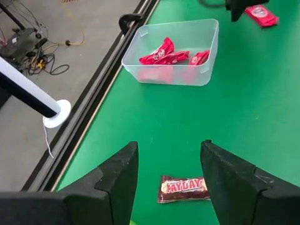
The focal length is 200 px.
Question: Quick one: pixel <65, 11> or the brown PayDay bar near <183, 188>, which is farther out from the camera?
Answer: pixel <65, 11>

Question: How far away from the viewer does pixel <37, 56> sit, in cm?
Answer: 255.7 cm

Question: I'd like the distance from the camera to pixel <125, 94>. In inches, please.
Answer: 18.0 in

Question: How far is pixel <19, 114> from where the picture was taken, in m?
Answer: 2.020 m

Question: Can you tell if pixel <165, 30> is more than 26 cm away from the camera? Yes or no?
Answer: yes

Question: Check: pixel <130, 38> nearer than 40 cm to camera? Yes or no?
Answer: no

